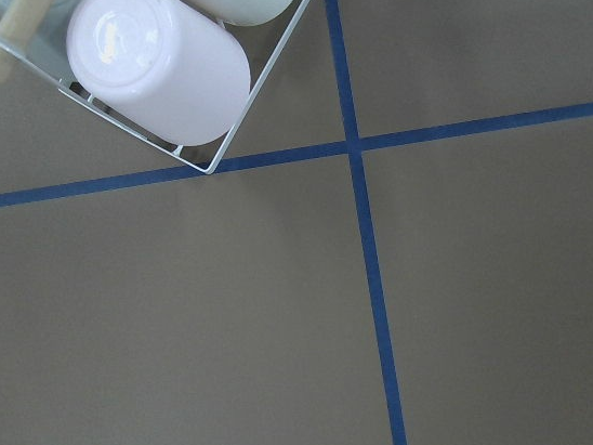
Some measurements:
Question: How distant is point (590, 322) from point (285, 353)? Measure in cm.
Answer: Approximately 22.4 cm

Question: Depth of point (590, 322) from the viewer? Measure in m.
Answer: Approximately 0.368 m

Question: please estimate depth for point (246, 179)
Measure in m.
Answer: Approximately 0.383 m

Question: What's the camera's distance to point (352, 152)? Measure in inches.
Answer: Approximately 15.0 in

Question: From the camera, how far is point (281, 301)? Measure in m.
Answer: Approximately 0.378 m

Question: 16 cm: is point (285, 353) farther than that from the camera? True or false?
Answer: True

